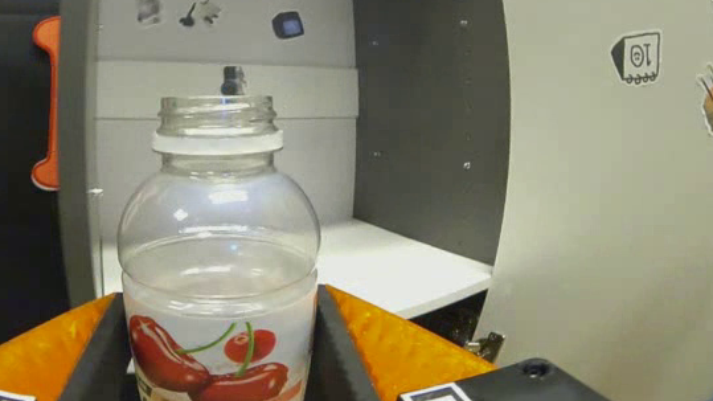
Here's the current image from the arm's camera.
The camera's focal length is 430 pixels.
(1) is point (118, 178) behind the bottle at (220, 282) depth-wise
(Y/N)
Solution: Y
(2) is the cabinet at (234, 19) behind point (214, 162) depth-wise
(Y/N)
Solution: Y
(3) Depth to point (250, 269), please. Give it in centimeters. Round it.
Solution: around 12cm
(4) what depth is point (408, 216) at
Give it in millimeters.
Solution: around 526mm
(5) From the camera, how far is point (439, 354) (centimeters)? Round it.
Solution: around 12cm
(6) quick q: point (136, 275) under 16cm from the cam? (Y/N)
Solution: Y
